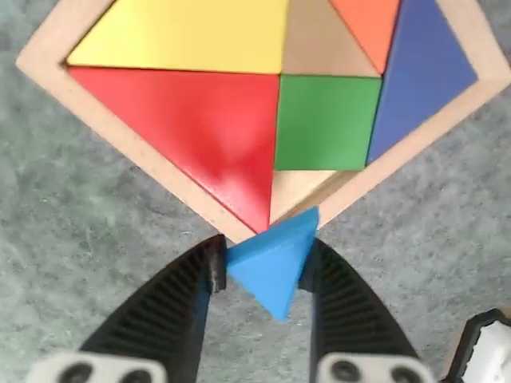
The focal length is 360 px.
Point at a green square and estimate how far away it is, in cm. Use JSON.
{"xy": [327, 120], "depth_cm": 13.0}
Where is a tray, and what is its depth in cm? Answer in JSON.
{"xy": [47, 67], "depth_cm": 11.6}
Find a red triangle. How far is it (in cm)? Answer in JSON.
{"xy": [200, 128], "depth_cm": 12.9}
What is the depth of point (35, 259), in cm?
16.1
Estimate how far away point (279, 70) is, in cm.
12.1
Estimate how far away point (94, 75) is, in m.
0.118
